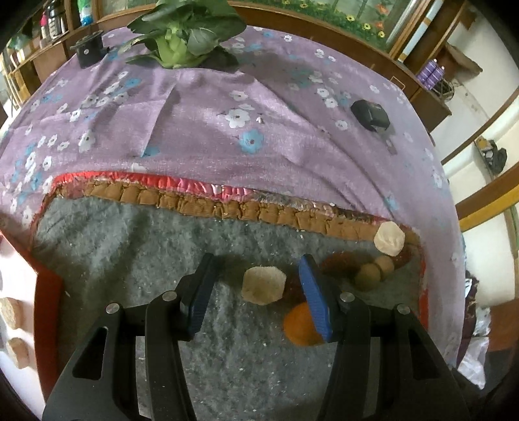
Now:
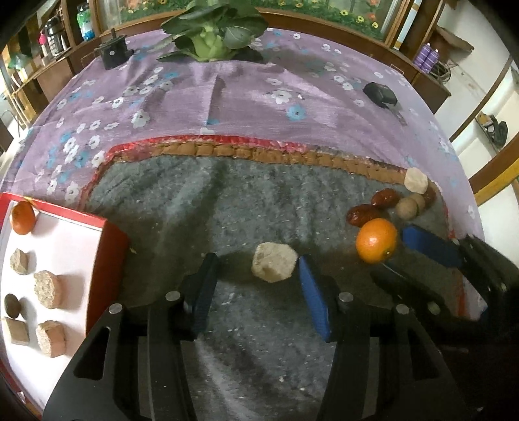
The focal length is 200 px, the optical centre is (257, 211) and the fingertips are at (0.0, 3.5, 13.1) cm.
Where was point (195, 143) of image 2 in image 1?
[122, 185]
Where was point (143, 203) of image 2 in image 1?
[75, 247]
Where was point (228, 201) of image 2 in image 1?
[146, 260]
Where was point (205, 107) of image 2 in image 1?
[148, 130]
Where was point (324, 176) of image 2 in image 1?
[262, 235]
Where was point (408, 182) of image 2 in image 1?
[379, 241]
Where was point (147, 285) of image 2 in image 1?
[77, 328]
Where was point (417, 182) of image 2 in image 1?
[389, 243]
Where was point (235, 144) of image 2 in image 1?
[162, 189]
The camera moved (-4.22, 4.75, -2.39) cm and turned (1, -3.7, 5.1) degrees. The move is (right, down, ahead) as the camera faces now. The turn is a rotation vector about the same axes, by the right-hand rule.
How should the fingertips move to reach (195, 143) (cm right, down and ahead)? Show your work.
In image 1: (122, 185)
Lens distortion: large, but it has little effect on this depth
Without the rotation = (122, 185) rotated by (-1, 3.7, -5.1) degrees = (139, 201)
Parallax in y = 201 - 143 = 58 px
Pixels from centre = 201 - 211 = -10 px
Depth = (focal length · move down - pixels from centre · move ahead) / parallax = (200 · 4.75 - (-10) · (-2.39)) / 58 = (950 - 23.9) / 58 = 926.1 / 58 = 16.0 cm
Right of the camera ≈ -5.3 cm
Down from the camera ≈ -5.8 cm
Offset = (right, down, depth) - fingertips = (-5.3, -5.8, 16.0) - (0.0, 3.5, 13.1) = (-5.3, -9.3, 2.9) cm
Would closing now pinch that exact spot? no
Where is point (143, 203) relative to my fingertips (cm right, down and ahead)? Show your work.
In image 1: (75, 247)
Lens distortion: too large to triangulate
Depth by eye ≈ 13.4 cm
Right of the camera ≈ -8.6 cm
Down from the camera ≈ -0.6 cm
Offset = (right, down, depth) - fingertips = (-8.6, -0.6, 13.4) - (0.0, 3.5, 13.1) = (-8.6, -4.1, 0.3) cm
Would closing now pinch that exact spot? no
